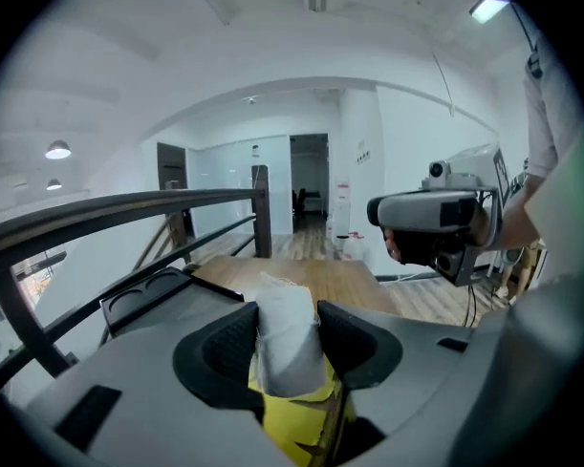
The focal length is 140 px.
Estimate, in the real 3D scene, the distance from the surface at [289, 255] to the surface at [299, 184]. 369 centimeters
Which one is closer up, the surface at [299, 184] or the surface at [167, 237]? the surface at [167, 237]
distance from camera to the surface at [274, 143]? 346 centimeters
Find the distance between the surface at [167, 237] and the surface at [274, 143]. 330 centimeters
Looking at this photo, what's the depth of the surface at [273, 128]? 328 centimeters
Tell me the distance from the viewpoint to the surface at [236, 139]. 337 centimeters
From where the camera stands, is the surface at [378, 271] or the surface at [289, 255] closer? the surface at [378, 271]
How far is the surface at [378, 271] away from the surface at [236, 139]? 435 centimeters
